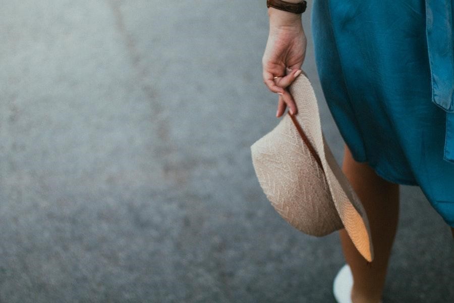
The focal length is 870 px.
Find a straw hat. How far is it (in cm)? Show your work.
Position in the image: (308, 174)
Endpoints: (288, 88), (369, 260)
Span in pixels = √((369 − 288)² + (260 − 88)²) = 190 px
Real span ≈ 31.5 cm
Depth = focal length × real span ÷ span in pixels = 870 × 31.5 ÷ 190 = 144.2 cm
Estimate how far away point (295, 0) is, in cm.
143.5
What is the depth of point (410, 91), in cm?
136.8
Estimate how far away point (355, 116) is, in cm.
148.8
